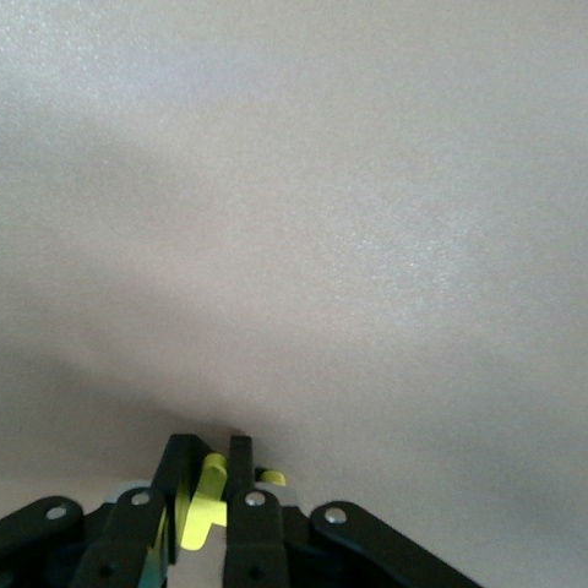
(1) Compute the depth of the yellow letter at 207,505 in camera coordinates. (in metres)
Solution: 0.147 m
